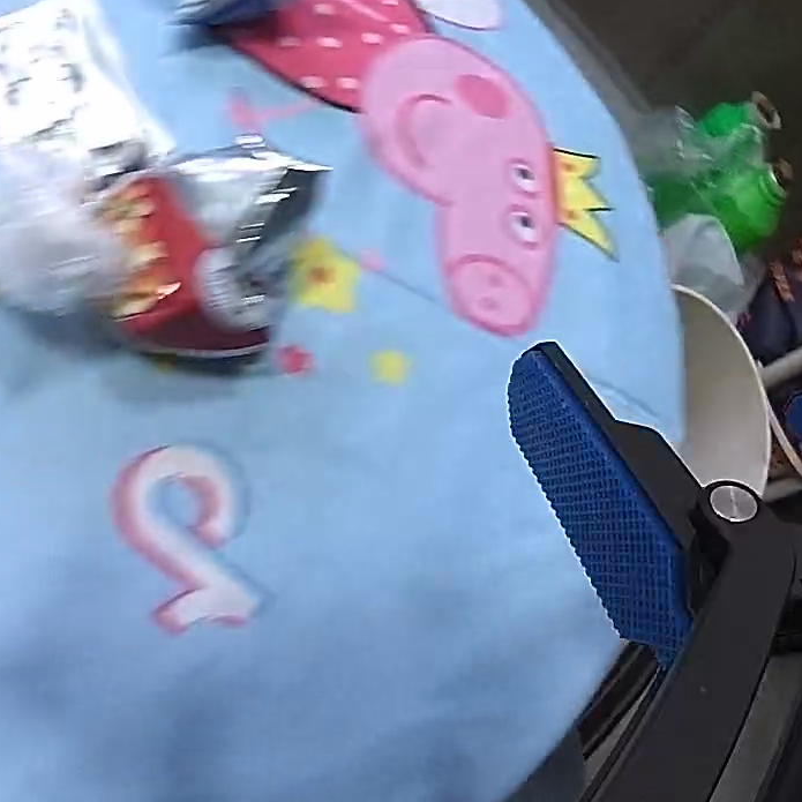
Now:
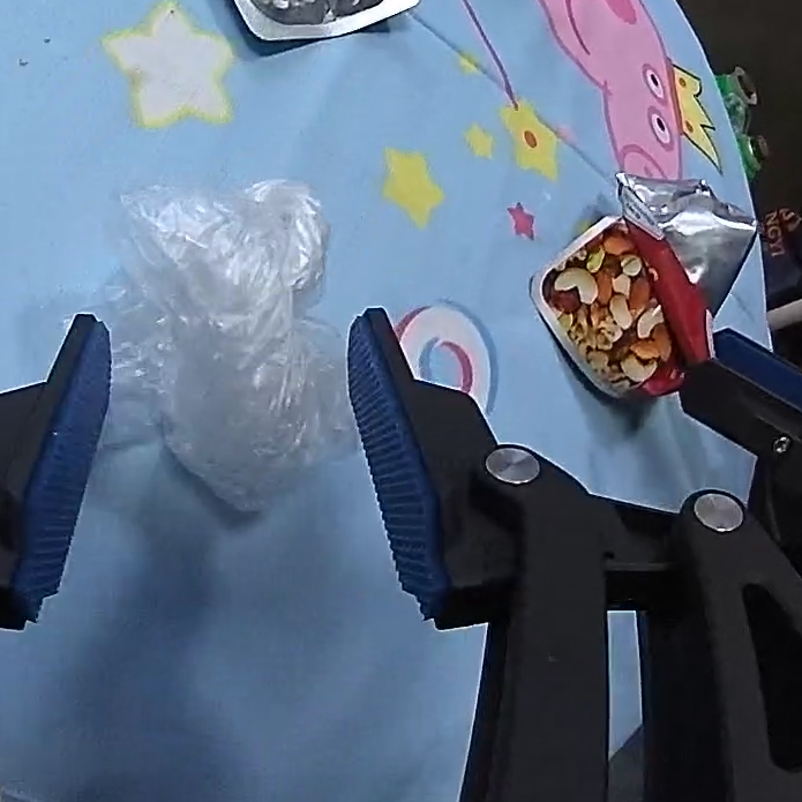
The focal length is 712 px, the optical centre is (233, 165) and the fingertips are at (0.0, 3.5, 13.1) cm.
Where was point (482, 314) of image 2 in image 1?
[235, 449]
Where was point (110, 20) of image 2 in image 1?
out of view
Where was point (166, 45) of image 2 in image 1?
out of view
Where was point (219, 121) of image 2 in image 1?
out of view
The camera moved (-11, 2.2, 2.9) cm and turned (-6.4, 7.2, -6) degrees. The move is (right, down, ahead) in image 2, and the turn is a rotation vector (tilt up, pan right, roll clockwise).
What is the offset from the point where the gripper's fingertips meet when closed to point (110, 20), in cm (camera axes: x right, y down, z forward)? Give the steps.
In image 1: out of view, so can't triangulate
Depth by eye ≈ 18.2 cm
Right of the camera = (x - centre x) · depth / focal length = (110 - 233) · 18.2 / 712 = -3.1 cm
Down from the camera = (y - centre y) · depth / focal length = (20 - 165) · 18.2 / 712 = -3.7 cm
Offset = (right, down, depth) - fingertips = (-3.1, -3.7, 18.2) - (0.0, 3.5, 13.1) = (-3.1, -7.2, 5.1) cm
Between the fingers? no
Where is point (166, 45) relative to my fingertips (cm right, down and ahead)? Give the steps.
In image 1: out of view, so can't triangulate
Depth by eye ≈ 18.6 cm
Right of the camera = (x - centre x) · depth / focal length = (166 - 233) · 18.6 / 712 = -1.8 cm
Down from the camera = (y - centre y) · depth / focal length = (45 - 165) · 18.6 / 712 = -3.1 cm
Offset = (right, down, depth) - fingertips = (-1.8, -3.1, 18.6) - (0.0, 3.5, 13.1) = (-1.8, -6.6, 5.5) cm
Between the fingers? no
